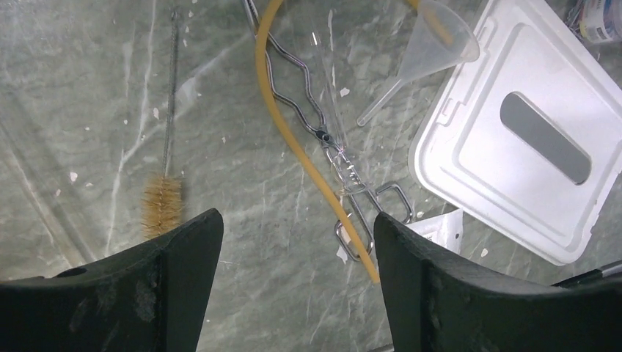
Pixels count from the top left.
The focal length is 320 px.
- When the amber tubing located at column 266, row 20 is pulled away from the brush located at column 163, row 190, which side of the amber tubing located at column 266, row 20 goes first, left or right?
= right
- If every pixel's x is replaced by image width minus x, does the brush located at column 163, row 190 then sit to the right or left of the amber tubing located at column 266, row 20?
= right
